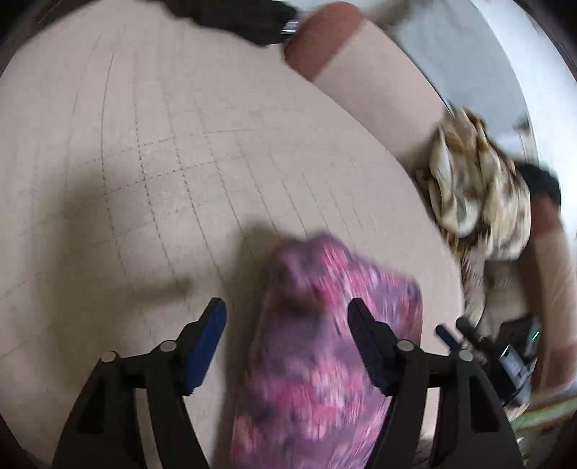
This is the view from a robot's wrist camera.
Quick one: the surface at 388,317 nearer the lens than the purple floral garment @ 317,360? nope
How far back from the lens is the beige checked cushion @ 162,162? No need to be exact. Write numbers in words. seventeen centimetres
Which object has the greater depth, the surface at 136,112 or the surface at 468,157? the surface at 468,157
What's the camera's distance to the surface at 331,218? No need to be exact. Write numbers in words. twenty-eight centimetres
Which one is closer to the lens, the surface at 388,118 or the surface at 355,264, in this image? the surface at 355,264
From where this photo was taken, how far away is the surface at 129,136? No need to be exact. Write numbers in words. sixteen centimetres
